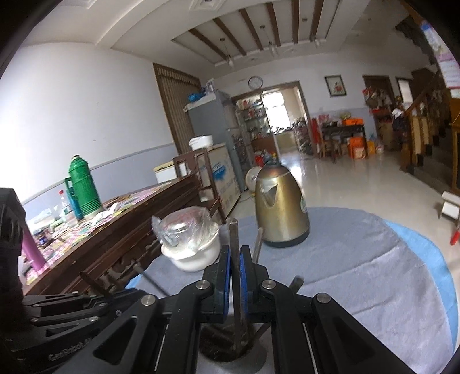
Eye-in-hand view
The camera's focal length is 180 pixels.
* **the brass-coloured kettle seen at column 281, row 213 width estimate:** 13 cm
* **the brass-coloured kettle seen at column 281, row 213 len:** 23 cm
* **the brass-coloured kettle seen at column 281, row 213 ↔ the grey cloth seen at column 352, row 257 distance:** 22 cm
